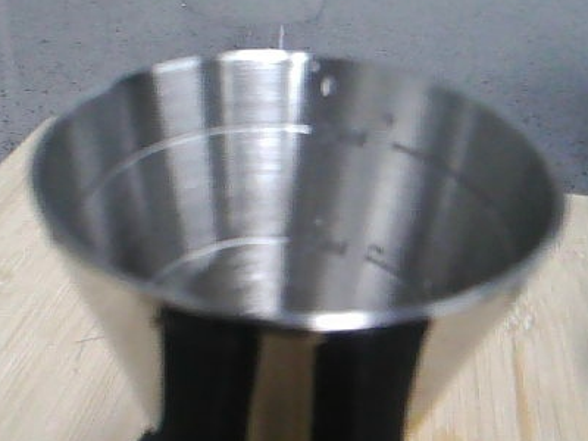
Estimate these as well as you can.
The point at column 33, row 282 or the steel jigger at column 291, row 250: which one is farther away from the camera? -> That would be the point at column 33, row 282.
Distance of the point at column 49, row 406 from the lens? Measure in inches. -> The camera is 7in from the point at column 49, row 406.
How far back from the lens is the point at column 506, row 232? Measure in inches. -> Close to 3in.
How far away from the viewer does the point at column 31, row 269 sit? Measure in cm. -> That's 23cm.
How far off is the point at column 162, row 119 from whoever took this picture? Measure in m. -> 0.08m or so.
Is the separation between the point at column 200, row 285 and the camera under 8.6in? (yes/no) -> yes
